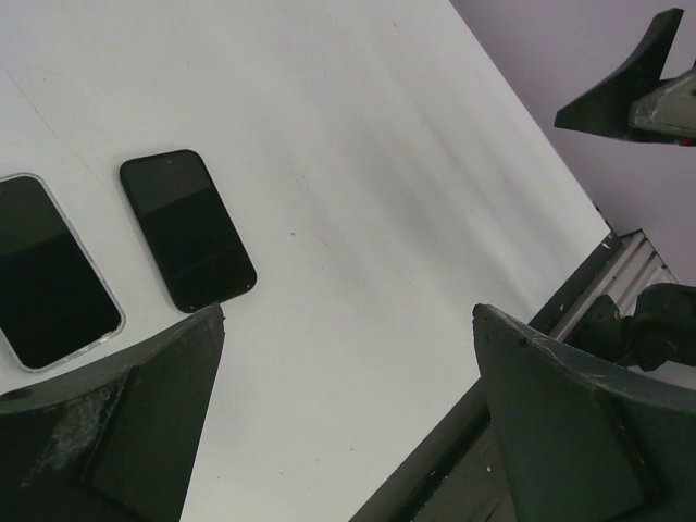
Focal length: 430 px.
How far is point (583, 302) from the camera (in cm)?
61.3
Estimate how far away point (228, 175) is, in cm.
42.8
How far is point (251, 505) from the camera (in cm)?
33.7
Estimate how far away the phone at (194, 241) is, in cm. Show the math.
Physical span ≈ 14.9 cm
Endpoints: (156, 155), (221, 301)
Apparent span = sqrt((221 - 156)^2 + (301 - 155)^2) = 160 px
Depth = focal length * physical span / apparent span = 430 * 14.9 / 160 = 40.0 cm
